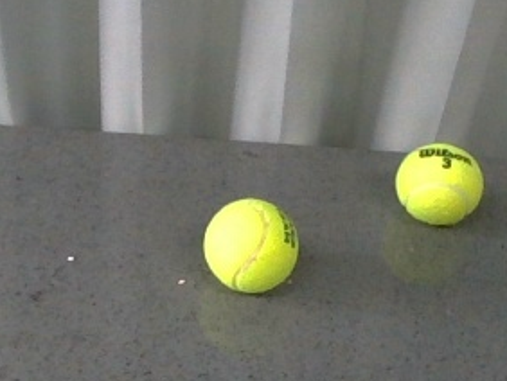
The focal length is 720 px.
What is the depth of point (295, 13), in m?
0.64
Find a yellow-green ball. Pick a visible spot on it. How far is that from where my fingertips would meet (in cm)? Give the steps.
Where the fingertips would meet: pixel (231, 323), depth: about 10.2 cm
Yellow-green ball: pixel (439, 175), depth: about 58.3 cm
Forward = object depth - fingertip depth = 58.3 - 10.2 = 48.1 cm
Right of the fingertips: about 21.2 cm
Down from the fingertips: about -1.9 cm
Distance = sqrt(forward^2 + right^2 + down^2) = sqrt(48.1^2 + 21.2^2 + (-1.9)^2) = 52.6 cm
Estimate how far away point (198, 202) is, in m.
0.62
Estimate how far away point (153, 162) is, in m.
0.68
